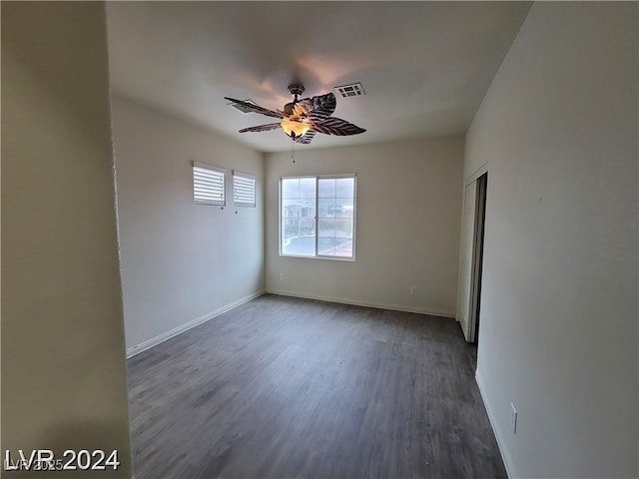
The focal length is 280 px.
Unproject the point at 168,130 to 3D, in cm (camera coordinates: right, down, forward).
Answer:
(-182, -131, 336)

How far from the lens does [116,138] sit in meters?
2.83

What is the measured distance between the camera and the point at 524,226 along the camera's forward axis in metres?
1.64

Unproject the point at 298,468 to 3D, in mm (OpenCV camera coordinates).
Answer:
(-132, 1405, 1717)

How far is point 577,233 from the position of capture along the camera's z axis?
1.09m

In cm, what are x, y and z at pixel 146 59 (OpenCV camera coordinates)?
(-134, -139, 216)

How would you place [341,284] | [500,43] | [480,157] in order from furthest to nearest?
[341,284]
[480,157]
[500,43]

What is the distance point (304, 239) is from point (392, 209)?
5.60 feet

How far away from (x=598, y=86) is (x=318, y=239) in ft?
14.1

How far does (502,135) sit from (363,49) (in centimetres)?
122

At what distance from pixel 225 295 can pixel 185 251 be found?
111 centimetres

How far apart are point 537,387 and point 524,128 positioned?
1441 mm

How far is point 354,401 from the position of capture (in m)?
2.35

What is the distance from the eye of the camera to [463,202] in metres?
4.04

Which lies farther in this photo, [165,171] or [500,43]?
[165,171]

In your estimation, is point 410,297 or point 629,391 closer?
point 629,391

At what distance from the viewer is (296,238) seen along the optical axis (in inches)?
209

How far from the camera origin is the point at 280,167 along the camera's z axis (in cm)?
522

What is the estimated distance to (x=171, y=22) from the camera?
175 centimetres

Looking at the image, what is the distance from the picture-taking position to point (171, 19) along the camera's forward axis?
5.67 ft

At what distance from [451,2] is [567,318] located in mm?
1727

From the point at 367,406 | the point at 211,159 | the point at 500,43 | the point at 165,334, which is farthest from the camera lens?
the point at 211,159

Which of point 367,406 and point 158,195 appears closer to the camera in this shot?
point 367,406
